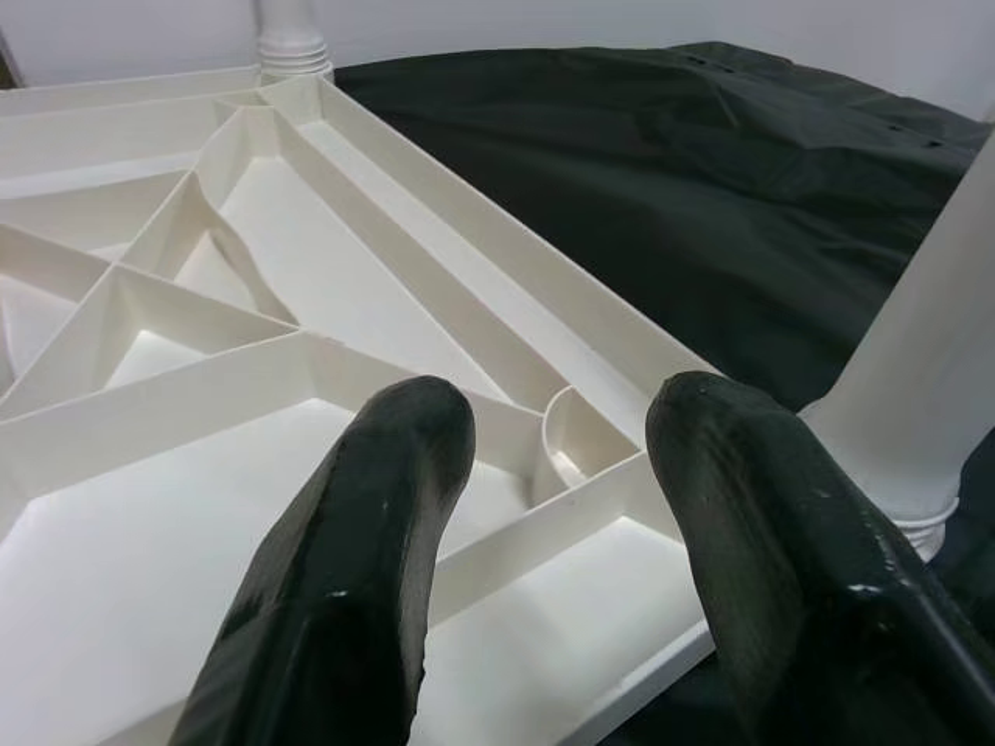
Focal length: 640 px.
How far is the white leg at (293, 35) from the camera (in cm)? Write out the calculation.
True span ≈ 4.3 cm
Edge pixels: (259, 39), (321, 33)
Span in the image = √((321 − 259)² + (39 − 33)²) = 62 px
Depth = focal length × true span / span in the image = 640 × 4.3 / 62 = 44.4 cm
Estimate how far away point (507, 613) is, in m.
0.167
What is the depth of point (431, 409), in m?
0.089
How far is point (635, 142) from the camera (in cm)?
44.3
